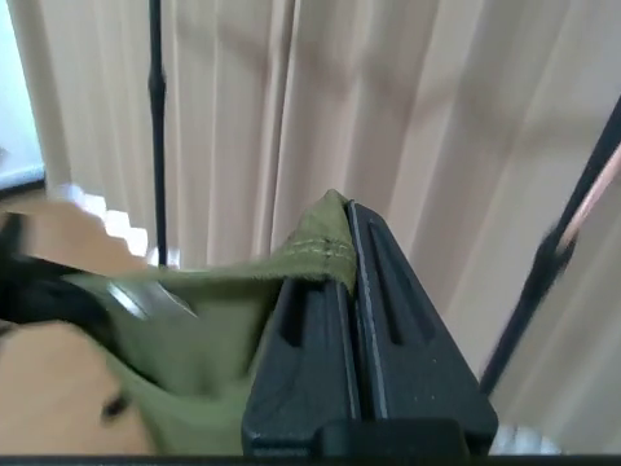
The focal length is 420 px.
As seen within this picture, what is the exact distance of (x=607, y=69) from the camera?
58.2cm

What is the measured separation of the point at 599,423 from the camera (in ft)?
2.734

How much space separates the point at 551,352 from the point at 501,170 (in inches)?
15.23

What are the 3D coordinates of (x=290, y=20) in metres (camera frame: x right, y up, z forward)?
(-0.039, 0.403, 0.795)

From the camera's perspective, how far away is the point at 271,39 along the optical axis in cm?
83.7

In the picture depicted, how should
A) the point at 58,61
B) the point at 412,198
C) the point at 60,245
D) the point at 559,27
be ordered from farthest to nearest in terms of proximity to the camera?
1. the point at 60,245
2. the point at 58,61
3. the point at 412,198
4. the point at 559,27

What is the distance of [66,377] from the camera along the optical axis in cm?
110.8

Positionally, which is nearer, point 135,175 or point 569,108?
point 569,108

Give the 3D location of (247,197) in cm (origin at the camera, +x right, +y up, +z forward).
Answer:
(-15.7, 8.9, 104.7)

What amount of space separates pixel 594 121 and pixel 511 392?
0.586 metres

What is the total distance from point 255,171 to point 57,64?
0.723m

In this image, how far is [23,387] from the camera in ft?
3.545

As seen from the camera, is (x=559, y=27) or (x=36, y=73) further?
(x=36, y=73)

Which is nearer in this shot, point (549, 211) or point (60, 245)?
point (549, 211)

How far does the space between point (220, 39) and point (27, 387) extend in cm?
99.2

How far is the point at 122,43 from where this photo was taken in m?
1.038

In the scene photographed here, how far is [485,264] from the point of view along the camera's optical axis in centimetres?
80.4

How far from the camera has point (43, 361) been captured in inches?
44.82

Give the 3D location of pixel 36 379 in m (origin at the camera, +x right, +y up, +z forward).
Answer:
(-0.720, -0.386, 1.098)

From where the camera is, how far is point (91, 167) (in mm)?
1353

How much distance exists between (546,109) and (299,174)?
488 mm

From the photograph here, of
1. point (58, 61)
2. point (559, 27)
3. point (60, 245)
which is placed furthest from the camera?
point (60, 245)

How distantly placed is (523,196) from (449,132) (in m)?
0.166
